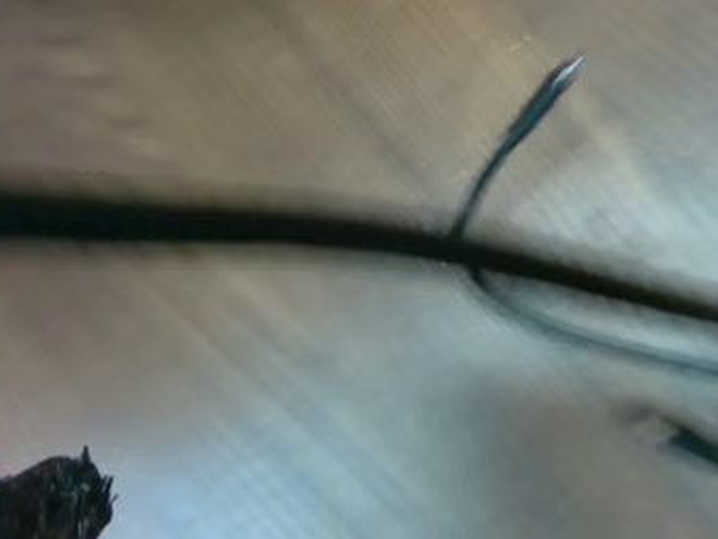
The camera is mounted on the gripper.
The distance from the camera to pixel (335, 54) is 32.5 centimetres.
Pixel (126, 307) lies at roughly 35.6 centimetres from the camera.
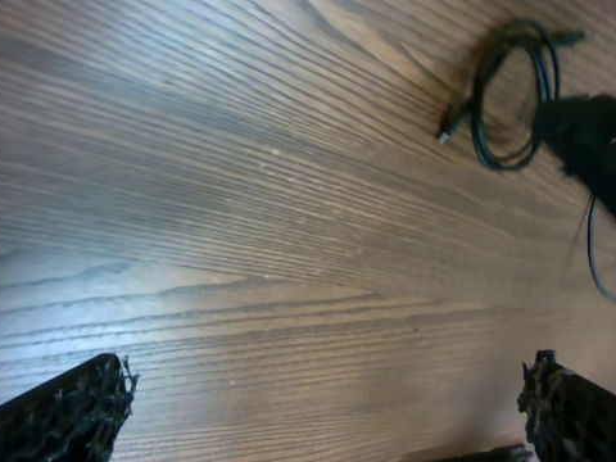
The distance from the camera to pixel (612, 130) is 17.2 centimetres.
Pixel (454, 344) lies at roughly 39.4 centimetres from the camera.
